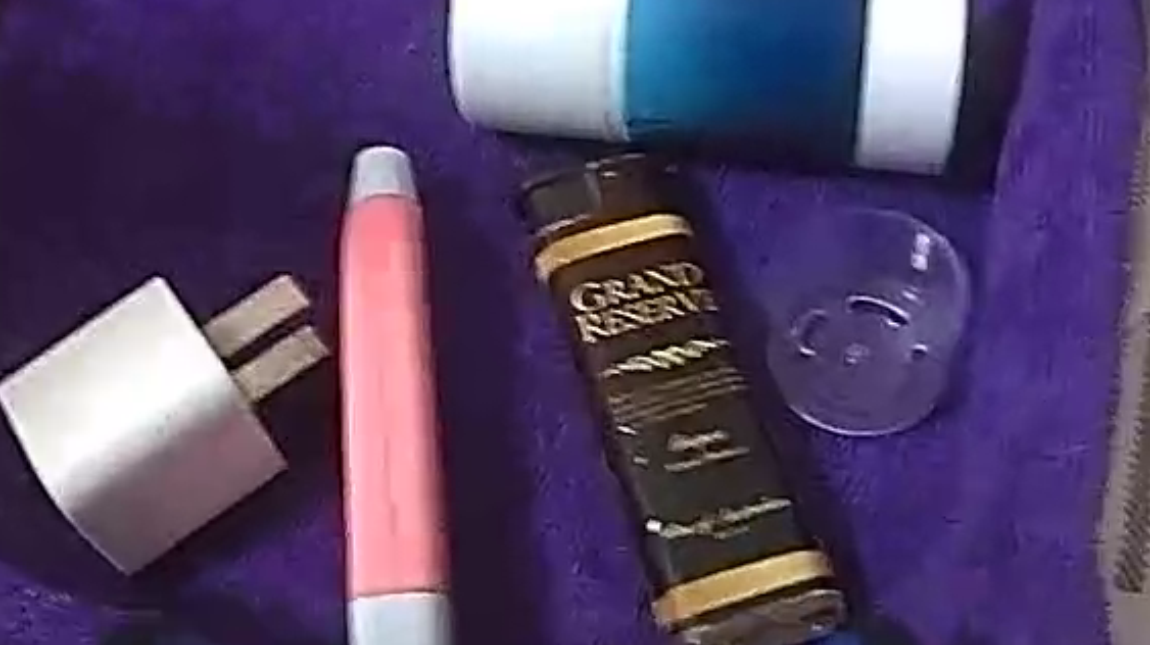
Input: To get rid of the slim pink tube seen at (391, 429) with a single half-width crop, which side should I cut away, left or right?
Output: left
Input: If the camera were pointing due north, would the slim pink tube be east or west of the white charger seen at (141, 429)?
Output: east
